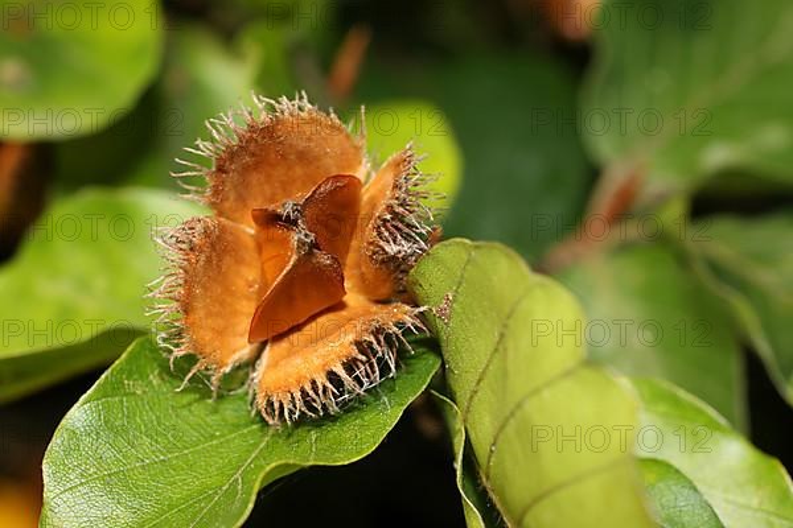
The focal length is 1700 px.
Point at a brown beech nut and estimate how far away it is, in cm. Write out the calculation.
Pixel: (294, 259)
Edges: (280, 423), (304, 95)
Size in pixels = sqrt((304 - 280)**2 + (423 - 95)**2) = 329 px
Physical size ~ 3.9 cm
Depth = focal length * physical size / size in pixels = 1700 * 3.9 / 329 = 20.2 cm
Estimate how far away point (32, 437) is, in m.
0.291
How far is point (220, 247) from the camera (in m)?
0.203
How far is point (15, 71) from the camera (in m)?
0.271
